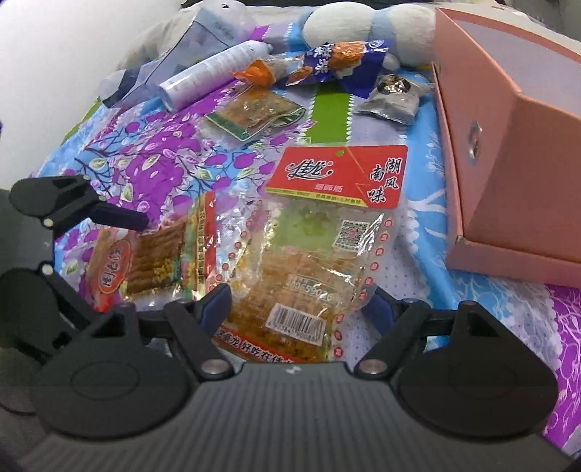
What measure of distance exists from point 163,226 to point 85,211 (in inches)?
2.70

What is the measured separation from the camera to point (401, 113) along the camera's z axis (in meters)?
0.231

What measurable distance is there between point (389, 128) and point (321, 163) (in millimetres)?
117

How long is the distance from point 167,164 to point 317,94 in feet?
0.653

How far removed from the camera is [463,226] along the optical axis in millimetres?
130

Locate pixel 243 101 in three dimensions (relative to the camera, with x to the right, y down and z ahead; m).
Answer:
(-0.065, -0.155, 0.309)

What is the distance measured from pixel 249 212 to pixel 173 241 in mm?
63

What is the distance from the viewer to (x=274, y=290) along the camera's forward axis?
0.442 feet

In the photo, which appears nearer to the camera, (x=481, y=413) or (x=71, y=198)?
(x=481, y=413)

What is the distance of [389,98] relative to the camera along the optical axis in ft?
0.779

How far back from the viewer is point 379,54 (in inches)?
10.29

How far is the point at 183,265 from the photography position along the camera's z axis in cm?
17.5

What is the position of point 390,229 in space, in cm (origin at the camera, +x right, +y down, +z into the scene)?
(4.8, 0.3, 13.0)

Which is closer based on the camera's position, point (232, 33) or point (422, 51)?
point (422, 51)

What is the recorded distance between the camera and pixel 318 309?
4.84 inches

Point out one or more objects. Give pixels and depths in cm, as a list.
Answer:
- white cylinder bottle (214, 76): 36.9 cm
- purple pack (337, 58): 27.7 cm
- white-and-blue plush toy (370, 25): 29.9 cm
- grey pouch (392, 97): 23.8 cm
- pink cardboard box (508, 163): 8.4 cm
- orange pack (261, 71): 31.6 cm

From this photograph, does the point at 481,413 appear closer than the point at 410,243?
Yes

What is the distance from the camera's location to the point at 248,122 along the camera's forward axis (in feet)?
0.923
